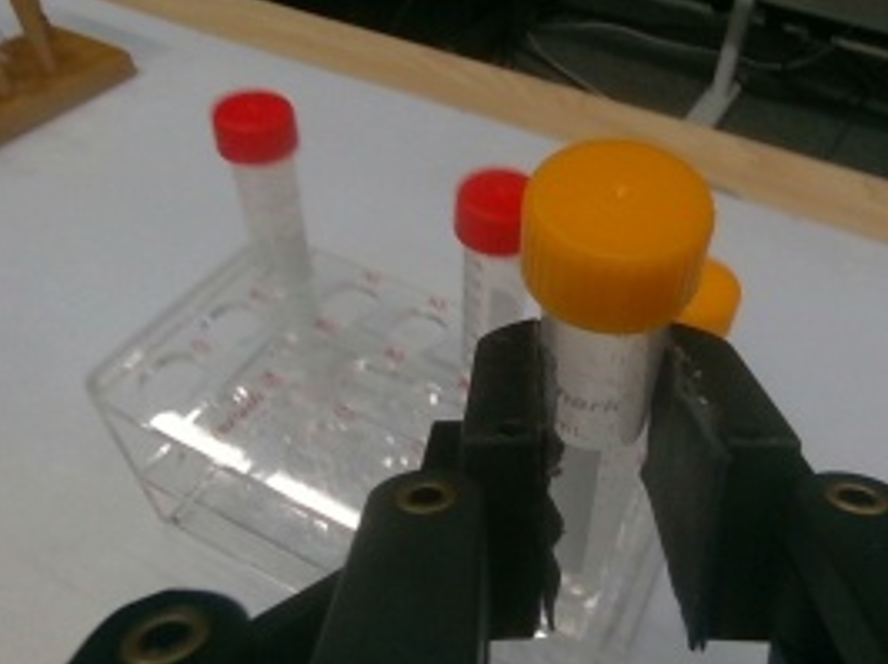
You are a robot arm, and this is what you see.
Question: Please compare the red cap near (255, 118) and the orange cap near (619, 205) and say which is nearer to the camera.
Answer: the orange cap

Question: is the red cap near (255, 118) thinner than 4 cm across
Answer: yes

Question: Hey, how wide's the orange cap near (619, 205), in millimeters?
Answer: 17 mm

